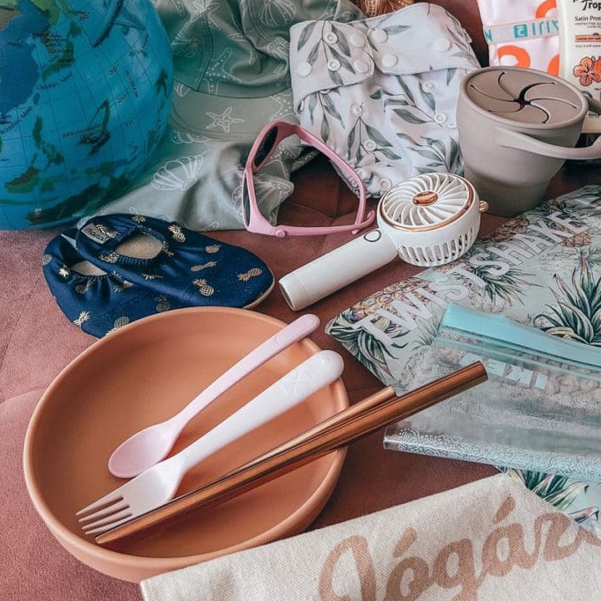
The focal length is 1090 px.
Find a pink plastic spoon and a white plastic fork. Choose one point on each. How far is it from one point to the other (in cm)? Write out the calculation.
Pink plastic spoon: pixel (172, 428), depth ≈ 58.1 cm
White plastic fork: pixel (208, 445), depth ≈ 55.9 cm
Offset across the image ≈ 2.4 cm
Depth offset = 58.1 - 55.9 = 2.2 cm
Total distance = √(offset across the image² + depth offset²) = √(2.4² + 2.2²) = 3.3 cm
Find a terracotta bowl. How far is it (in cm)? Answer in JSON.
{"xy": [152, 397], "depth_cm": 60.7}
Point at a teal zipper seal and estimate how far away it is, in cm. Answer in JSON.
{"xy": [597, 355], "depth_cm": 61.2}
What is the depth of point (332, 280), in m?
0.672
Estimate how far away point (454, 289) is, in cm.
66.0
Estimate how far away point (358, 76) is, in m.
0.776
